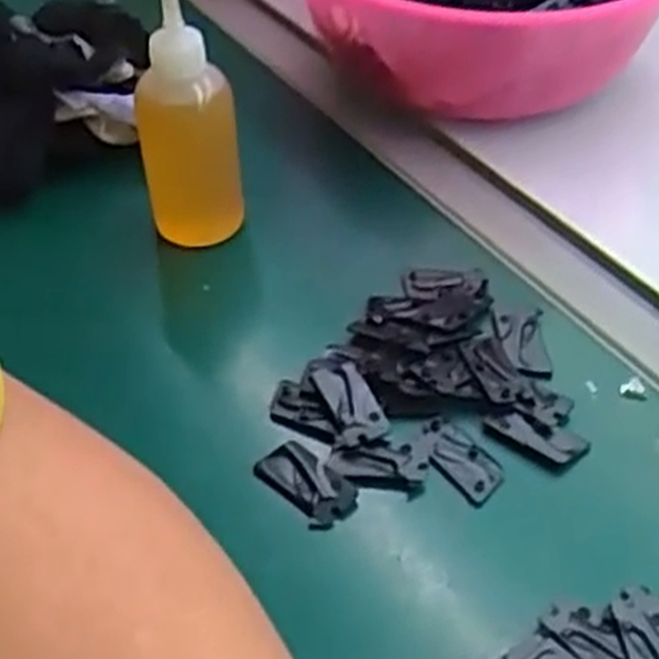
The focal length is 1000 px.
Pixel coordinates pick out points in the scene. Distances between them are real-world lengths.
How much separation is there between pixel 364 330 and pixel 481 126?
12.5 cm

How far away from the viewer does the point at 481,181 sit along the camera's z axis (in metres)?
0.428

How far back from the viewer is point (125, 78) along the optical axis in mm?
447

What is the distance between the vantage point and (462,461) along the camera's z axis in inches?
13.25

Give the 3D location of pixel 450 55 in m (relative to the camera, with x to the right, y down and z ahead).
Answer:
(0.047, -0.107, 0.386)

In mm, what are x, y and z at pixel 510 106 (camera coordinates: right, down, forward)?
(79, -96, 429)

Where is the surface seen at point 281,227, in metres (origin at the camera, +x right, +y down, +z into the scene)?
(-0.020, -0.042, 0.411)

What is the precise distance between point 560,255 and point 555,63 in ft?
0.253

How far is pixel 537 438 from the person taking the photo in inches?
13.47

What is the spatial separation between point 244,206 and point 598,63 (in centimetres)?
16.1

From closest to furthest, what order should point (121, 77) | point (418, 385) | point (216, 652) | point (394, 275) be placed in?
point (216, 652) → point (418, 385) → point (394, 275) → point (121, 77)

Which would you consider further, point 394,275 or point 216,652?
point 394,275

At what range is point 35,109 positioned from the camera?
1.403ft

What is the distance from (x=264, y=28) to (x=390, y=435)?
0.261 m

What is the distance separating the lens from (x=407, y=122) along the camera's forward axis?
436 millimetres

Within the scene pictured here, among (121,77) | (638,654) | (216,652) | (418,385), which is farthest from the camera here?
(121,77)

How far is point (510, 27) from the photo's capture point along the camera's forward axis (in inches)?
14.35

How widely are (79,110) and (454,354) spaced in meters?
0.198

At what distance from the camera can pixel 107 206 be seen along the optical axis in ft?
1.383

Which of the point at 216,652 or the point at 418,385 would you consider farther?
the point at 418,385

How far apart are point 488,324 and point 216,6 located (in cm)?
25.4

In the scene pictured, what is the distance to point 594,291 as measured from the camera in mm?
387

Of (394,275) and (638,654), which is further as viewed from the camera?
(394,275)
